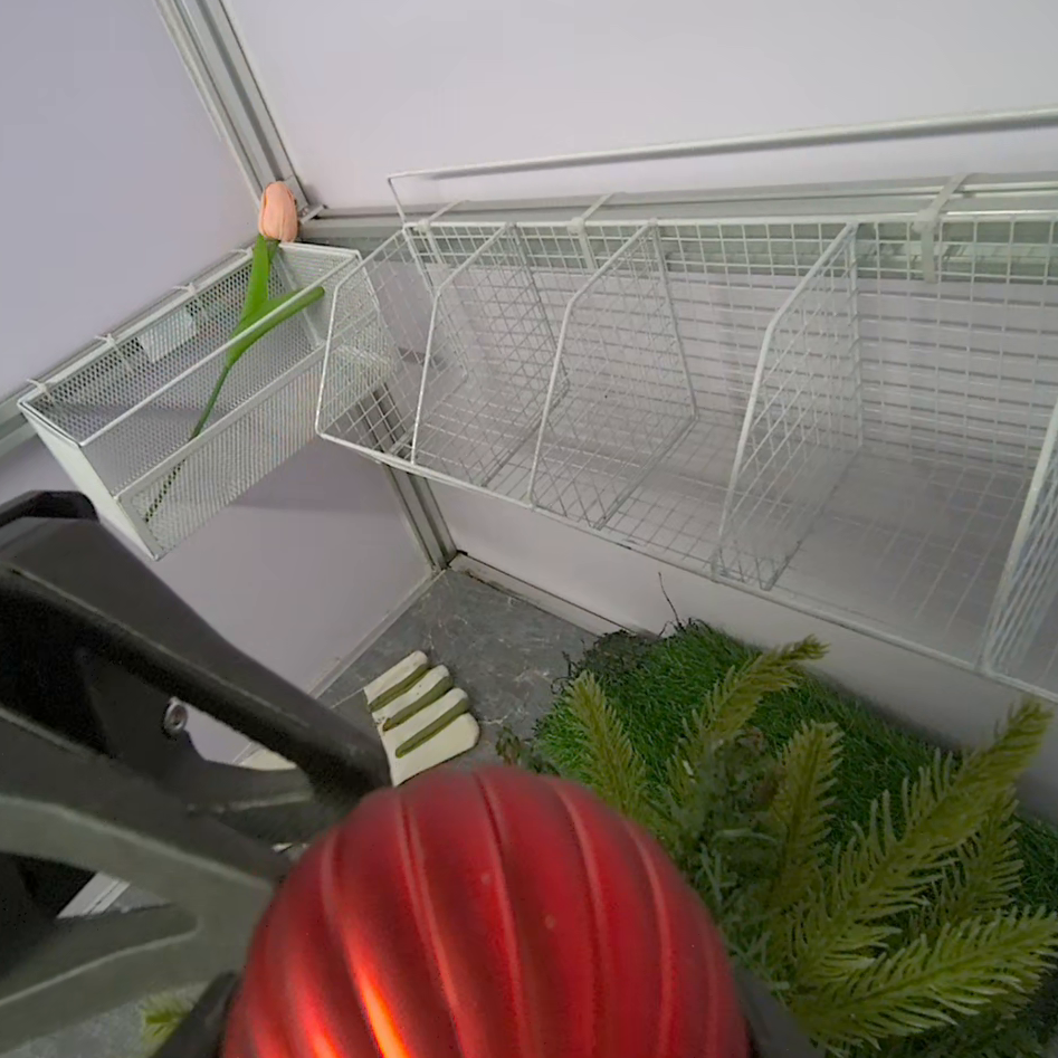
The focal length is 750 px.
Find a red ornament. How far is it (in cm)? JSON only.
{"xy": [485, 1050], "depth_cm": 6.3}
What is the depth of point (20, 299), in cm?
59.5
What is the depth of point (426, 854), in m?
0.073
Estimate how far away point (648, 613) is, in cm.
70.4
